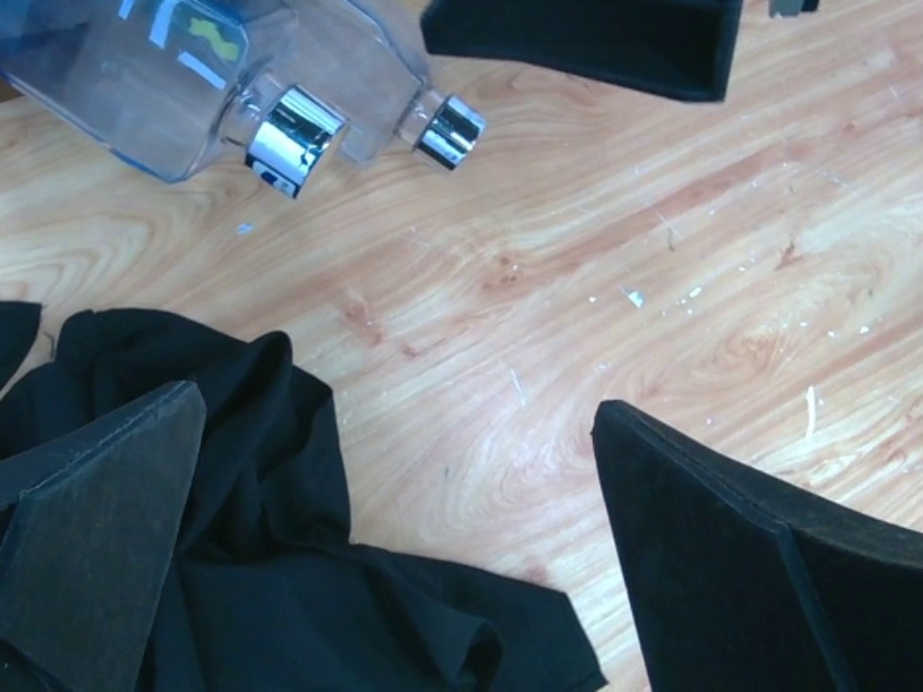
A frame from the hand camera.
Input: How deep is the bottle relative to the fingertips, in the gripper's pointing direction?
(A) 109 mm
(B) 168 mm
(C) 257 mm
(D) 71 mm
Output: A
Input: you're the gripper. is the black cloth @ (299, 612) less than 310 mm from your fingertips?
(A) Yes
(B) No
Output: A
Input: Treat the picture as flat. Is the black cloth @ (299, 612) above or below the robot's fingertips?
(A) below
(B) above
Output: A
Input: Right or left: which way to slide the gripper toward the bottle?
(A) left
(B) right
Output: A
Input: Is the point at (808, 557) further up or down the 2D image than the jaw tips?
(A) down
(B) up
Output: A
